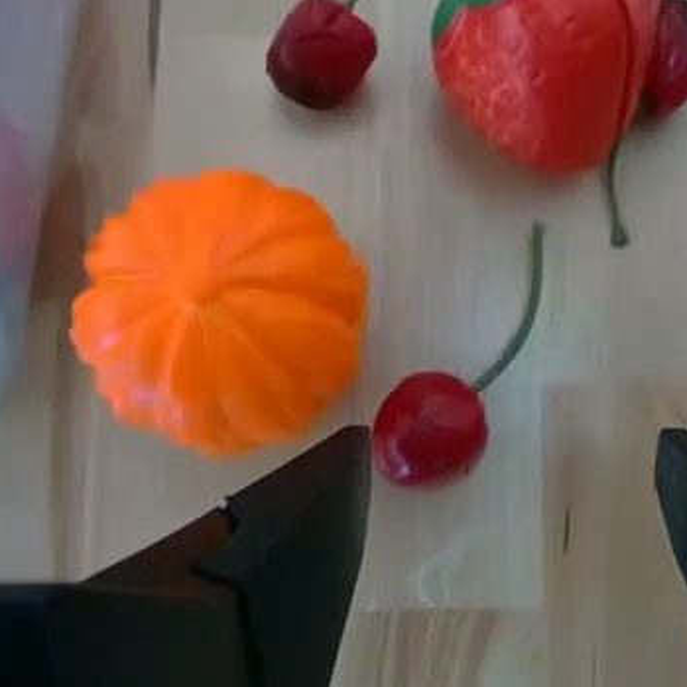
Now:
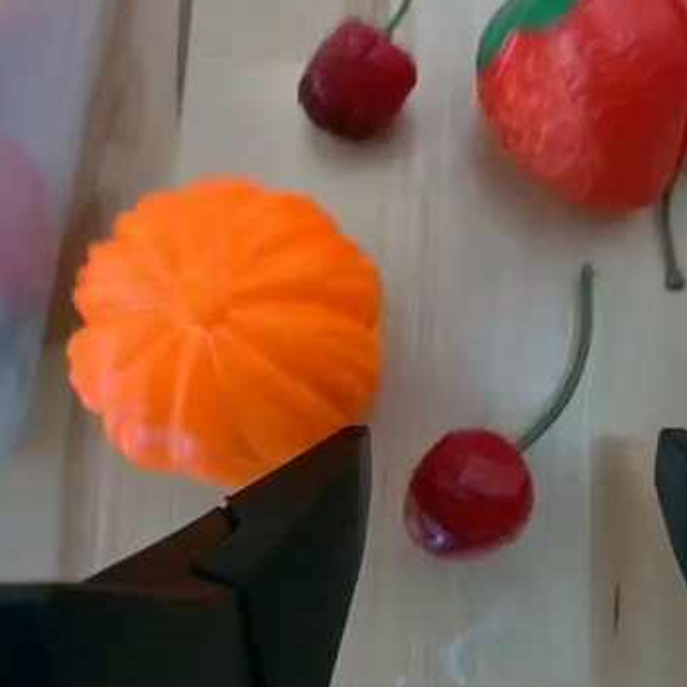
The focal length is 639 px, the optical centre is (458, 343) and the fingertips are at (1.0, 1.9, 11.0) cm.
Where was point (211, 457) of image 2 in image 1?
[197, 424]
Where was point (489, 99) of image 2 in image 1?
[443, 69]
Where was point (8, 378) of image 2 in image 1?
out of view
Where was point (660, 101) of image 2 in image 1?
[598, 69]
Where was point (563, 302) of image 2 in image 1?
[516, 257]
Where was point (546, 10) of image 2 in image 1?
out of view
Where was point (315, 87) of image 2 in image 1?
[282, 59]
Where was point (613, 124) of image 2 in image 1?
[556, 92]
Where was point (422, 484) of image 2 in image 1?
[386, 423]
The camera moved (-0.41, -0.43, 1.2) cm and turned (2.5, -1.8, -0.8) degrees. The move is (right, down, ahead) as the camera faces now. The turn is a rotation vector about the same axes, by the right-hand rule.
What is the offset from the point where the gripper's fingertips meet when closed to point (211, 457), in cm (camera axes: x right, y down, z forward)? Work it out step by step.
Match in image 1: (197, 424)
Lens distortion: small
Corrected for the turn = (197, 424) rotated by (-2.5, 1.8, 0.8) degrees = (217, 448)
Disparity in y = 448 - 457 = -9 px, too small to triangulate
Estimated depth ≈ 9.6 cm
Right of the camera = (x - centre x) · depth / focal length = (211 - 458) · 9.6 / 639 = -3.7 cm
Down from the camera = (y - centre y) · depth / focal length = (457 - 343) · 9.6 / 639 = 1.7 cm
From the fingertips = (right, down, depth) - fingertips = (-3.7, 1.7, 9.6) - (1.0, 1.9, 11.0) = (-4.7, -0.2, -1.4) cm
Would the fingertips close on that exact spot? maybe
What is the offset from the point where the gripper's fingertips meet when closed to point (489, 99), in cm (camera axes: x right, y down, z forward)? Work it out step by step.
Match in image 1: (443, 69)
Lens distortion: small
Corrected for the turn = (443, 69) rotated by (-2.5, 1.8, 0.8) degrees = (467, 101)
Disparity in x = 467 - 489 = -22 px
Pixels from centre = 467 - 458 = 9 px
Depth = (focal length · move right - pixels from centre · move ahead) / disparity = (639 · (-0.41) - 9 · 1.2) / (-22) = (-261.99 - 10.8) / (-22) = -272.79 / (-22) = 12.4 cm
Right of the camera = (x - centre x) · depth / focal length = (489 - 458) · 12.4 / 639 = 0.6 cm
Down from the camera = (y - centre y) · depth / focal length = (99 - 343) · 12.4 / 639 = -4.7 cm
From the fingertips = (right, down, depth) - fingertips = (0.6, -4.7, 12.4) - (1.0, 1.9, 11.0) = (-0.4, -6.6, 1.4) cm
Would the fingertips close on that exact spot? no
